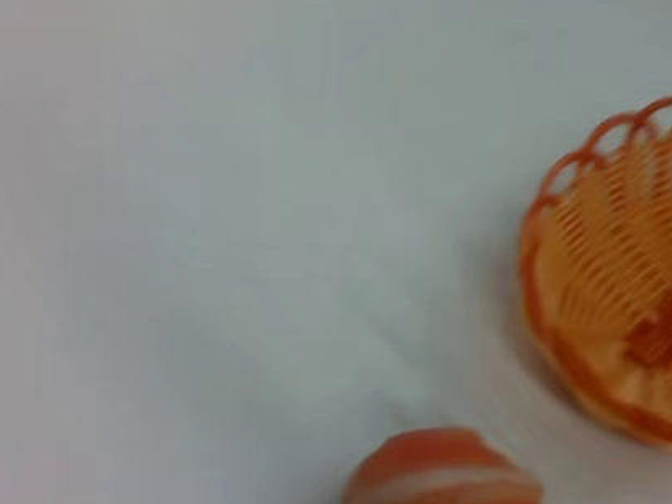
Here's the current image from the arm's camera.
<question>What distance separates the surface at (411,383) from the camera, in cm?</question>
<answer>30.6 centimetres</answer>
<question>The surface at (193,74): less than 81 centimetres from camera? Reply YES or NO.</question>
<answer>YES</answer>
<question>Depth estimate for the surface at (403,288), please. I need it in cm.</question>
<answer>33.1 centimetres</answer>
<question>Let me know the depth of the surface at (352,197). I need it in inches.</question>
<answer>13.9 inches</answer>
